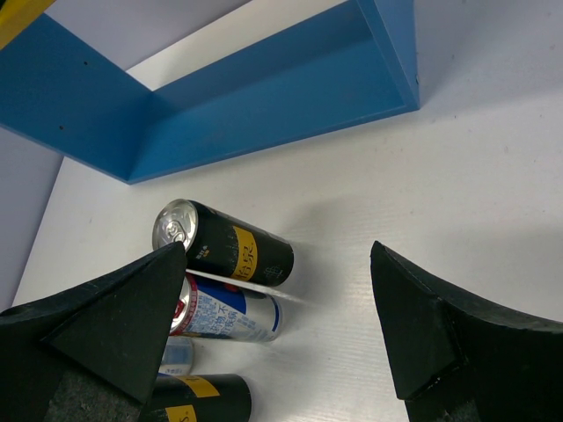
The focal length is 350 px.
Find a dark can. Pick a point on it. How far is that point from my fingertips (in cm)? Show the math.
Where the fingertips would meet: at (276, 252), depth ≈ 14.9 cm
Dark can: at (225, 246), depth ≈ 29.0 cm
Ahead = object depth - fingertip depth = 29.0 - 14.9 = 14.1 cm
Right of the fingertips ≈ -4.8 cm
Down from the fingertips ≈ 1.3 cm
Distance = √(ahead² + right² + down²) = √(14.1² + (-4.8)² + 1.3²) = 15.0 cm
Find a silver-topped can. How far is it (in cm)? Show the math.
Location: (214, 309)
Opposite edges: (222, 338), (236, 287)
Size in pixels = √((236 - 222)² + (338 - 287)²) = 53 px
Actual size ≈ 4.5 cm
Depth = focal length × actual size / size in pixels = 350 × 4.5 / 53 = 29.7 cm
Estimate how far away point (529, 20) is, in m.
0.333
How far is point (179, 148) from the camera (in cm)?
56.4
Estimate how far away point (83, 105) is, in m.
0.557
